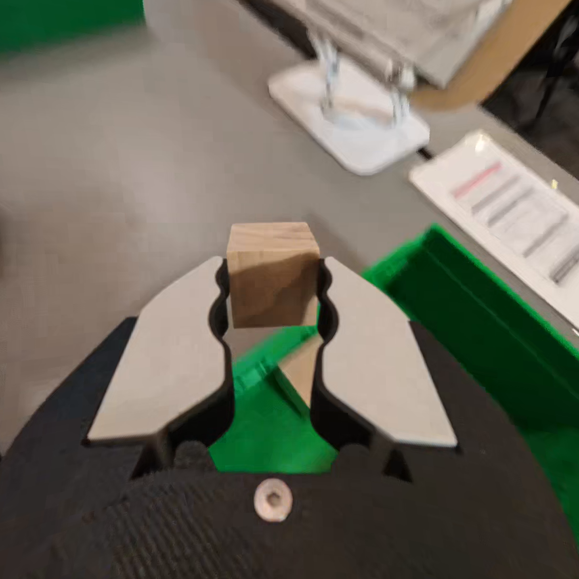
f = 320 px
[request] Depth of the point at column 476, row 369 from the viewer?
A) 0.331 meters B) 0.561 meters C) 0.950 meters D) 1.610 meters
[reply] A)
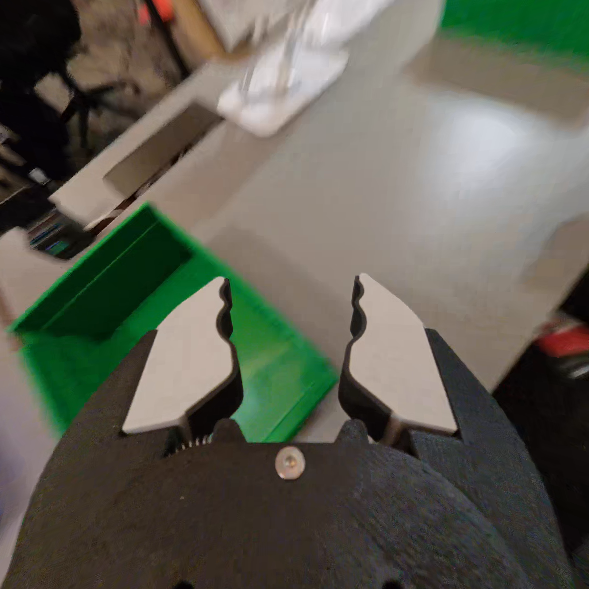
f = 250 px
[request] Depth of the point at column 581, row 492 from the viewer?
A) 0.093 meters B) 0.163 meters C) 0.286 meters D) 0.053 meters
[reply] C)
